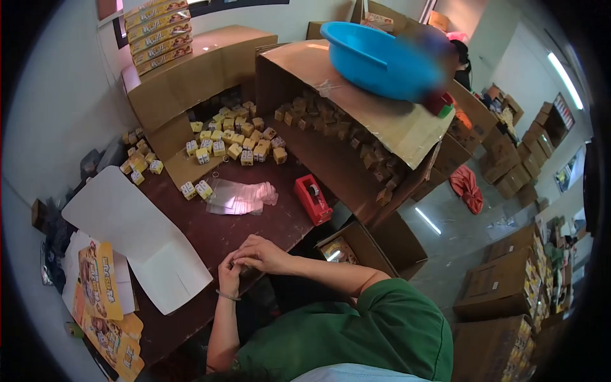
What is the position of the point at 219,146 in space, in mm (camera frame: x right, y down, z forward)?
(-296, -146, 659)

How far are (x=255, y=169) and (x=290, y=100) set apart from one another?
369mm

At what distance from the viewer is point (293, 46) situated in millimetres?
565

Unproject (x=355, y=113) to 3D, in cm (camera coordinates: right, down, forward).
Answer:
(12.9, -17.2, 42.6)

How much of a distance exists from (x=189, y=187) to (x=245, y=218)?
0.722ft

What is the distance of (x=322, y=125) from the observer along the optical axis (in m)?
0.805

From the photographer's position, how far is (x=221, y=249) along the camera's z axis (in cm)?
52.7

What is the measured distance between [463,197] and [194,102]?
2.193m

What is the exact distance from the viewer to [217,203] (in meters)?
0.599

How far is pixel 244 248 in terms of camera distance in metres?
0.423

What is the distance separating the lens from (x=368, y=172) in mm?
730

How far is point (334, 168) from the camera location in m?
0.713

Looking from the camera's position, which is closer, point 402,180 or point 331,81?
point 331,81

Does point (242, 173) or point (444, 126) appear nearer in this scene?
point (444, 126)

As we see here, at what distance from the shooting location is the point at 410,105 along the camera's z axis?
1.552 feet

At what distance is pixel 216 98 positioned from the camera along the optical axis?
2.661ft

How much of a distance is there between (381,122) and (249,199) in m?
0.455

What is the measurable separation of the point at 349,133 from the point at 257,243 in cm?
57.9

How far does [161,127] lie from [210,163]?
237 millimetres

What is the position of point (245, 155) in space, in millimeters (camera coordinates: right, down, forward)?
(-193, -109, 666)
